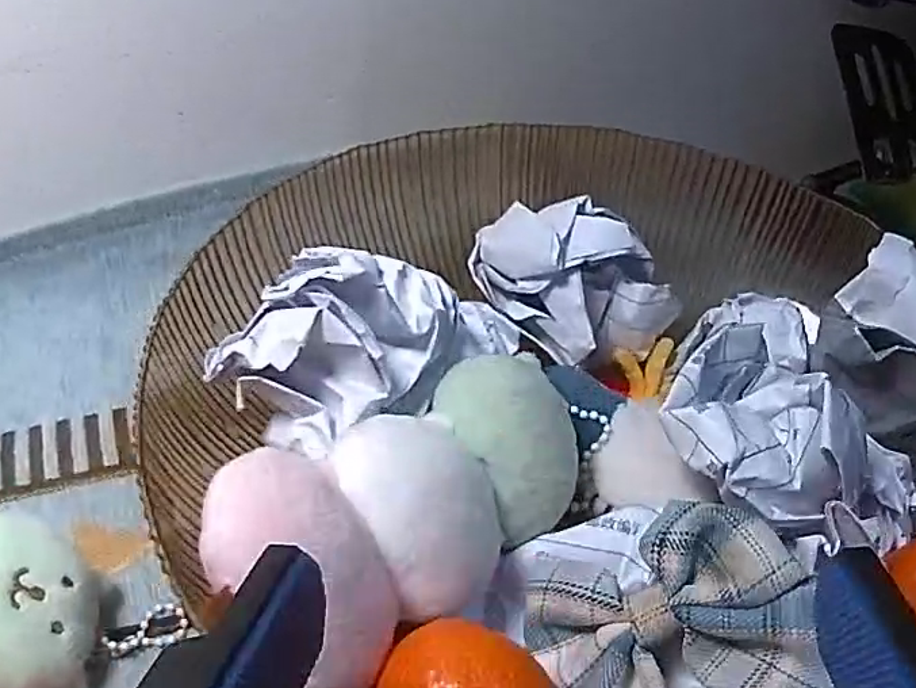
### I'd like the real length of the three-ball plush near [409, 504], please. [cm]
Approximately 5.0 centimeters

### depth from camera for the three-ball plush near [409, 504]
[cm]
Approximately 17.3 centimeters

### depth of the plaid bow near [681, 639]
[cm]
Approximately 17.3 centimeters

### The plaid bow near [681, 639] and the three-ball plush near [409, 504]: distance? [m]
Approximately 0.066 meters

